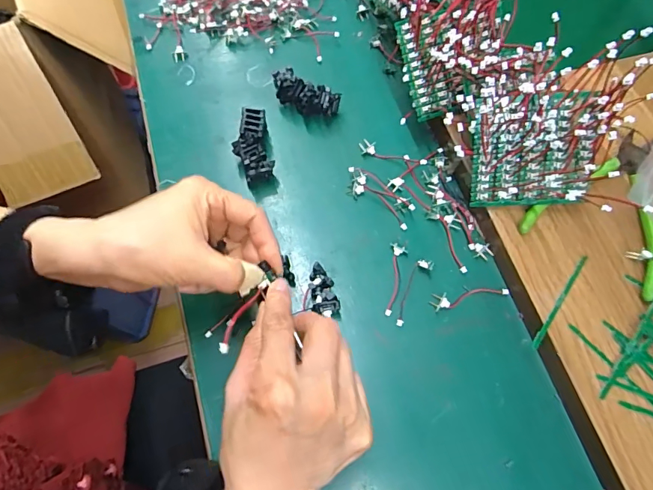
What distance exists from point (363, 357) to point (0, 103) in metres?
0.46

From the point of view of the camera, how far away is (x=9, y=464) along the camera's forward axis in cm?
22.8

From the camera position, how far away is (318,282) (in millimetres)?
332

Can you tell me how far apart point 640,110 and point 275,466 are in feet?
1.36

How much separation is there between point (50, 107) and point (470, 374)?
502 millimetres

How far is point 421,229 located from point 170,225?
0.21 metres

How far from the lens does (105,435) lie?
0.41 meters

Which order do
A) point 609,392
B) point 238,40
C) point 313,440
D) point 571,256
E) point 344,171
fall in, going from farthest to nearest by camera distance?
point 238,40 → point 344,171 → point 571,256 → point 609,392 → point 313,440

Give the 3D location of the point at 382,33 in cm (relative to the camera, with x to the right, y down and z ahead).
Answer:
(5.9, -22.3, 45.1)

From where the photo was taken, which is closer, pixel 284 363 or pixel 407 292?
pixel 284 363

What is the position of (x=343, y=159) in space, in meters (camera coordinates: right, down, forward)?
(0.015, -0.078, 0.391)

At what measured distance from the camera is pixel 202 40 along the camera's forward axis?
45.0 centimetres

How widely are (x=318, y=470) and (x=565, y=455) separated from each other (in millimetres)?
184

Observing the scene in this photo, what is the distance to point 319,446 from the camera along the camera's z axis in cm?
22.8

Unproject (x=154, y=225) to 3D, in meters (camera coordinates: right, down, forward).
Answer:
(-0.101, -0.012, 0.253)

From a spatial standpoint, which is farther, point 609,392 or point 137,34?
point 137,34

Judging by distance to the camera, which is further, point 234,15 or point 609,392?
point 234,15

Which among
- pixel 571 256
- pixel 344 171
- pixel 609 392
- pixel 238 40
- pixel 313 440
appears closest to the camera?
pixel 313 440

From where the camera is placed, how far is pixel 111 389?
0.46m

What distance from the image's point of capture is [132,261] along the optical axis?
0.25 metres

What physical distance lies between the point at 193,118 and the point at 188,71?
59mm

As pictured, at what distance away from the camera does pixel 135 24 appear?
1.487 ft

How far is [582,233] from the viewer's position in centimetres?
33.7
